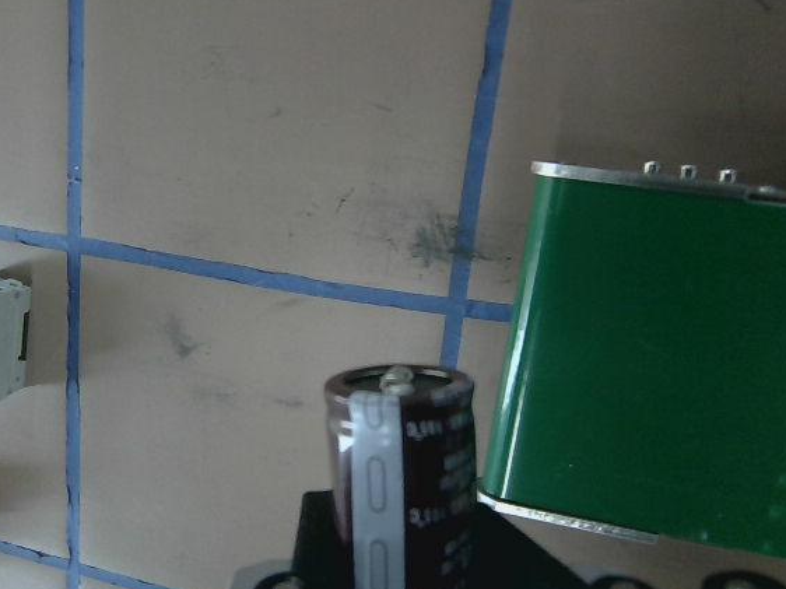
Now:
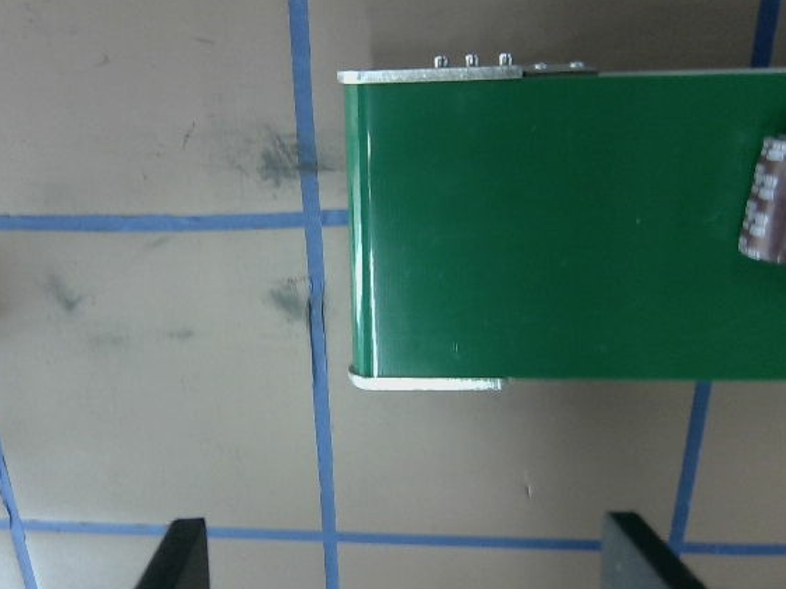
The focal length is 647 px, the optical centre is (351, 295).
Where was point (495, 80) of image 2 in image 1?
[713, 197]
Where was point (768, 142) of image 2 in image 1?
out of view
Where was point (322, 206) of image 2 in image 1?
[469, 295]
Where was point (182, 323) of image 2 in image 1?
[294, 391]
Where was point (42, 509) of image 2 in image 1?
[104, 557]
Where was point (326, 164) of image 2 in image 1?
[483, 252]
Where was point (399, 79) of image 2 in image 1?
[602, 179]
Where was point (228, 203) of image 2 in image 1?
[370, 276]
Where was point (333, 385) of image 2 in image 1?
hidden
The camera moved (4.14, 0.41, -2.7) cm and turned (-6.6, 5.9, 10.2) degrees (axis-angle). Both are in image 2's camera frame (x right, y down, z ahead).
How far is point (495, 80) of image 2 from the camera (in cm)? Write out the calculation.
Same point in image 1: (713, 197)
Lens distortion: small
With the camera's turn undone = (713, 197) rotated by (6.6, -5.9, -10.2) degrees = (611, 70)
Parallax in x = 611 - 495 = 116 px
Pixels from centre = 611 - 351 = 260 px
Depth = (focal length * move right - pixels from centre * move ahead) / parallax = (647 * 4.14 - 260 * (-2.7)) / 116 = (2678.58 - (-702)) / 116 = 3380.58 / 116 = 29.1 cm
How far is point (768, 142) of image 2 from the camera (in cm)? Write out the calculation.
Same point in image 1: out of view, so can't triangulate
Depth by eye: about 28.6 cm
